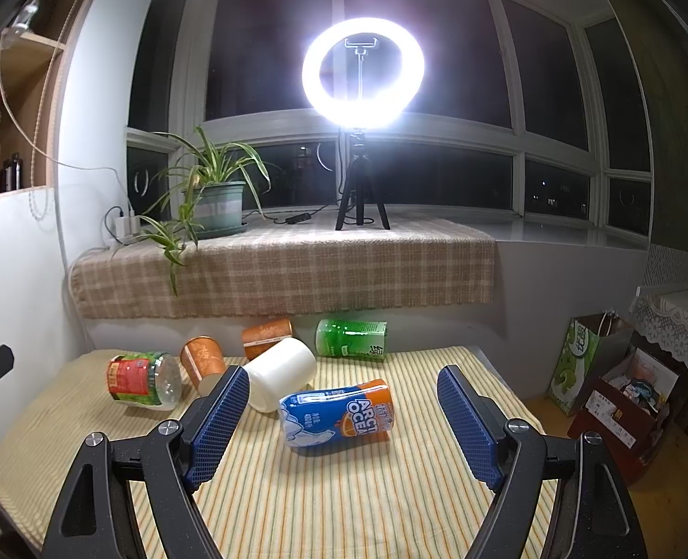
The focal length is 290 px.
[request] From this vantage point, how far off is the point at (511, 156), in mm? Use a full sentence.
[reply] The point at (511, 156) appears at a camera distance of 1151 millimetres.
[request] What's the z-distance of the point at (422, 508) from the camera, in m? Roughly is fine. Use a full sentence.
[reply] The distance from the camera to the point at (422, 508) is 0.20 metres.
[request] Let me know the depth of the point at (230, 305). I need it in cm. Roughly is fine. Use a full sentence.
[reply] The depth of the point at (230, 305) is 48 centimetres.
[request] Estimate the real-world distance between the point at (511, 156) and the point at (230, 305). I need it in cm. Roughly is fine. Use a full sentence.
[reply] A straight line from the point at (511, 156) to the point at (230, 305) would be 139 centimetres long.
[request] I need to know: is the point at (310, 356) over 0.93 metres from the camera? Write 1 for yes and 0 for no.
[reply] 0
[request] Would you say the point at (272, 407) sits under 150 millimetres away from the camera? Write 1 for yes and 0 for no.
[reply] 0
